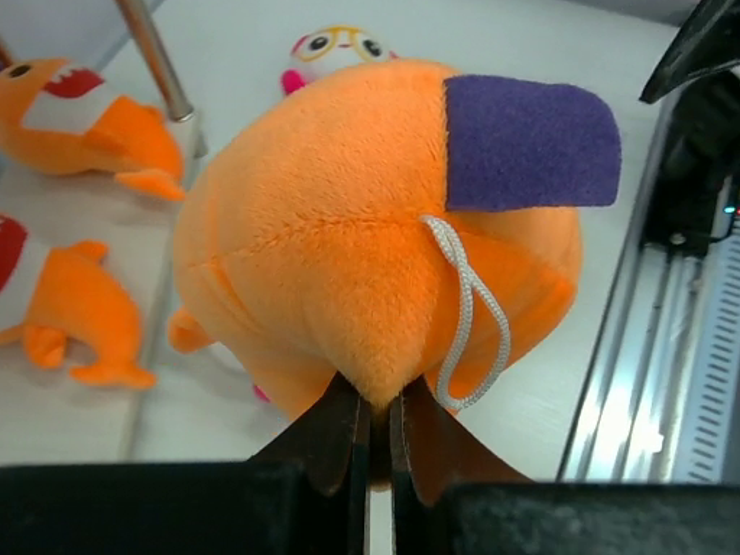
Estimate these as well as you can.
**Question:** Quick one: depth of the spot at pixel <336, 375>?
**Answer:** Depth: 11.9 centimetres.

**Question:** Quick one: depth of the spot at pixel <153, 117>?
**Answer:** Depth: 59.0 centimetres.

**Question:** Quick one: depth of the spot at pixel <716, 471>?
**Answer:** Depth: 48.8 centimetres.

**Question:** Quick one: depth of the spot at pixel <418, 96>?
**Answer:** Depth: 10.8 centimetres.

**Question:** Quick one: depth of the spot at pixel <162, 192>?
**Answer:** Depth: 53.3 centimetres.

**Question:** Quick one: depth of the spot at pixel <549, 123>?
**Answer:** Depth: 9.7 centimetres.

